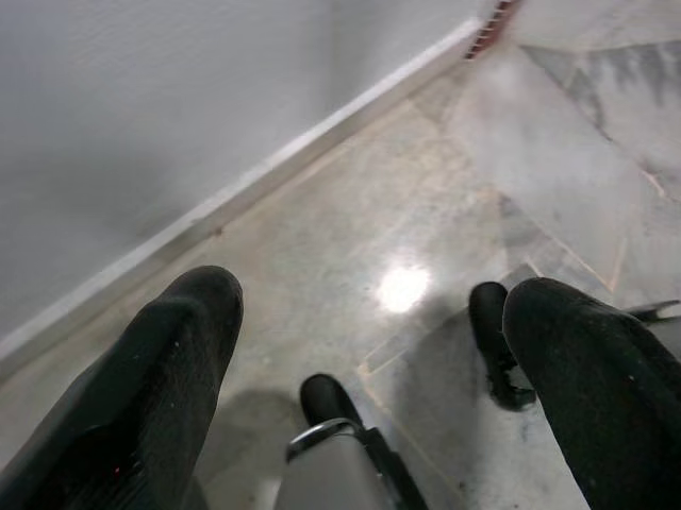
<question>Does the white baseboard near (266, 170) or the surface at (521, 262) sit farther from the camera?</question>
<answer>surface at (521, 262)</answer>
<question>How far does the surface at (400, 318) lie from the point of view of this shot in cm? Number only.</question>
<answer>66.8</answer>
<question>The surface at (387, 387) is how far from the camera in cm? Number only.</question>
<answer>65.3</answer>
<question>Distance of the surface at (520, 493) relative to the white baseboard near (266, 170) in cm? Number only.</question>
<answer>60.7</answer>
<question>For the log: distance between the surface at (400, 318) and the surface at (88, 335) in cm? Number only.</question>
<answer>46.3</answer>
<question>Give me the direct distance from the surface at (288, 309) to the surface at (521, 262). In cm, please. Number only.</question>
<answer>37.7</answer>
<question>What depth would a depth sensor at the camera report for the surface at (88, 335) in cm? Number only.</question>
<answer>62.6</answer>
